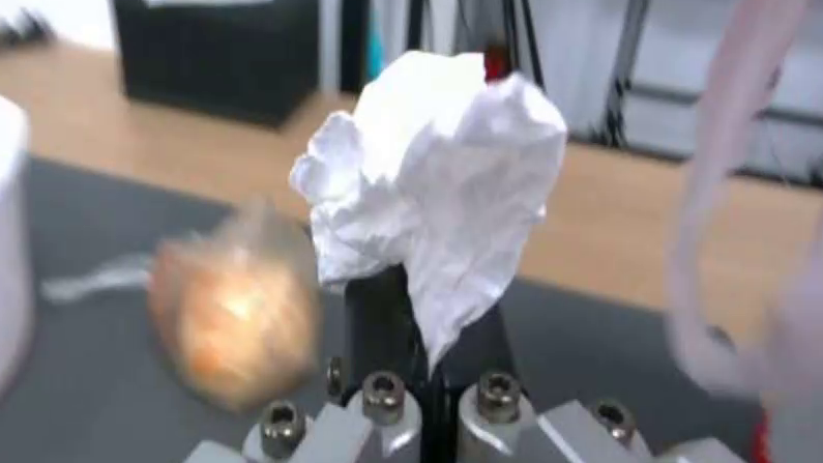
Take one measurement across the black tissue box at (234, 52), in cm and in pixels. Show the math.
Actual span ≈ 21.9 cm
Edges: (119, 46), (318, 57)
Span in the image = sqrt((318 - 119)^2 + (57 - 46)^2) = 199 px
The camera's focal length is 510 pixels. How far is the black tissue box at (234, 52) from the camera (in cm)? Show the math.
Depth = focal length * actual span / span in the image = 510 * 21.9 / 199 = 56.1 cm
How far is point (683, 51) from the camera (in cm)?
239.3
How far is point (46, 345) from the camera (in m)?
0.303
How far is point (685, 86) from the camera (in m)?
2.450
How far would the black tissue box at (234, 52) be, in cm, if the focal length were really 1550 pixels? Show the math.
Depth = focal length * actual span / span in the image = 1550 * 21.9 / 199 = 170.6 cm
